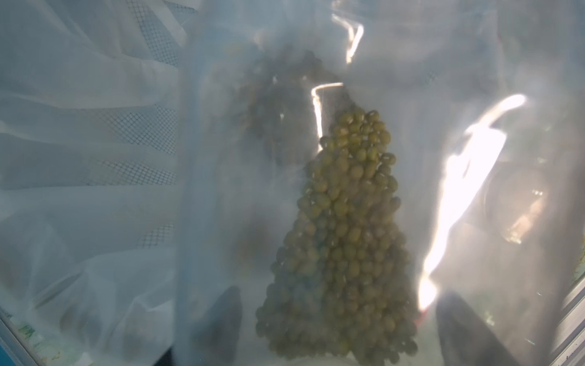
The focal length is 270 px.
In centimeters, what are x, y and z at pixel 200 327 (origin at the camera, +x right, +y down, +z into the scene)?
(-2.4, 3.6, 8.3)

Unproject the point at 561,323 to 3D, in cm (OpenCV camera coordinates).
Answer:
(38.1, 18.7, 35.4)

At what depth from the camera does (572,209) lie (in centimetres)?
33.6

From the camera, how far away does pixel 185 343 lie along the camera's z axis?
7.8cm

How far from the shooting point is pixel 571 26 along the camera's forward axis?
314 mm

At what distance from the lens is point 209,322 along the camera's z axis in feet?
0.278

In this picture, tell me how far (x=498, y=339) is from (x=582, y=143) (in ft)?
0.933

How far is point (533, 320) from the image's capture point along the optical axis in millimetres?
351

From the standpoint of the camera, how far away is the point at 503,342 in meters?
0.345

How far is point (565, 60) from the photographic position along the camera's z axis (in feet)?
1.043

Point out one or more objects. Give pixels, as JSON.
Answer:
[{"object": "jar", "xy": [393, 45]}]

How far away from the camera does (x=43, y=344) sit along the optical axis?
1.427 feet
